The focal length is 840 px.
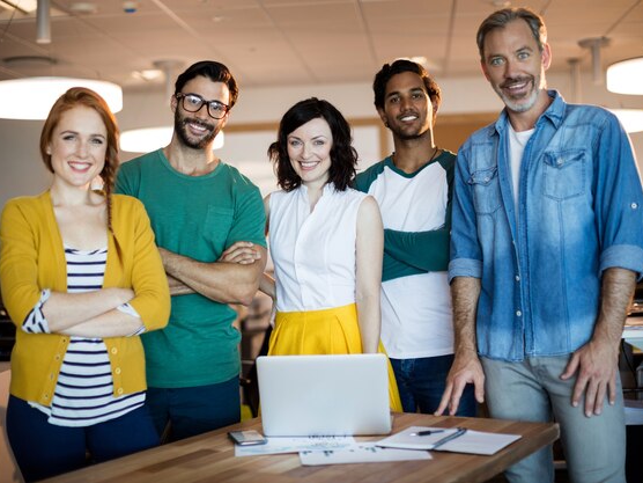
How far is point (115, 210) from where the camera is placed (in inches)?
94.5

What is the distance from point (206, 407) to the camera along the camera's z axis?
2680 mm

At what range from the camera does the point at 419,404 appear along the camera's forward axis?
9.70 ft

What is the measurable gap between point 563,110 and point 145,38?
18.9 feet

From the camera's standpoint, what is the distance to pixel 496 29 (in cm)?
247

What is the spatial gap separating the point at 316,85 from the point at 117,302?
8.48 meters

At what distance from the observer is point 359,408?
2.11 m

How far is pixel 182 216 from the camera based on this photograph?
109 inches

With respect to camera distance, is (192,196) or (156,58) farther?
(156,58)

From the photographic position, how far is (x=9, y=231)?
2.28m

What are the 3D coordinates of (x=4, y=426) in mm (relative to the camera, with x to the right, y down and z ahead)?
(-1382, 806, 3654)

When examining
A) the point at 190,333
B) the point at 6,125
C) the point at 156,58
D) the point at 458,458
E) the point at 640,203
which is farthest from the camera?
the point at 6,125

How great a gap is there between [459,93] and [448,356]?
7.69 metres

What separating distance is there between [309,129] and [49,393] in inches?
47.7

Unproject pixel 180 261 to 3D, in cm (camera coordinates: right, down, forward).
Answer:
(-45, 6, 268)

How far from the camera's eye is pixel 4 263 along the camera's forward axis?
7.38 feet

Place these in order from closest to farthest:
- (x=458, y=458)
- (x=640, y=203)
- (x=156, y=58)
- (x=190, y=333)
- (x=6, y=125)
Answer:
(x=458, y=458)
(x=640, y=203)
(x=190, y=333)
(x=156, y=58)
(x=6, y=125)

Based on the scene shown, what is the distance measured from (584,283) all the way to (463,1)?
4.64m

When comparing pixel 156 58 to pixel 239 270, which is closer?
pixel 239 270

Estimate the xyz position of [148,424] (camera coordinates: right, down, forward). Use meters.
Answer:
(-0.48, 0.51, 2.32)

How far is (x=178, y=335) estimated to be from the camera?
270 centimetres

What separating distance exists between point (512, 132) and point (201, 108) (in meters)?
1.02

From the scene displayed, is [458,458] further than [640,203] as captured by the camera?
No
